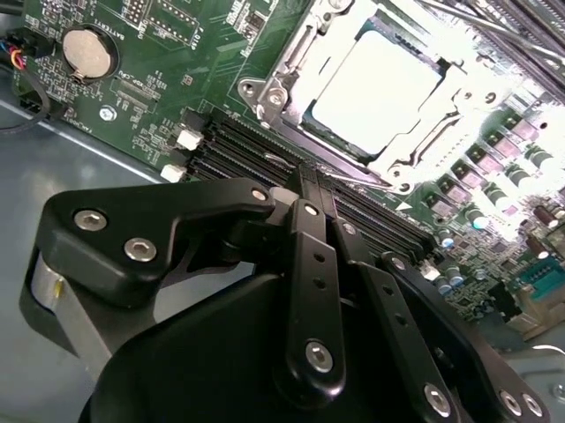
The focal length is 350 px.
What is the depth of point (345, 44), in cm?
14.1
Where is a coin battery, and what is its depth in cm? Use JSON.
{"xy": [89, 50], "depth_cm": 14.7}
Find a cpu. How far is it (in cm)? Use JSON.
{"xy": [380, 87], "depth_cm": 14.8}
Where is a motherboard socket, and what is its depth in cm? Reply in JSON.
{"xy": [266, 87], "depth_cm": 15.4}
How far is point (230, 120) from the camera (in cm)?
16.5
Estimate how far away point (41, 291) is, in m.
0.07
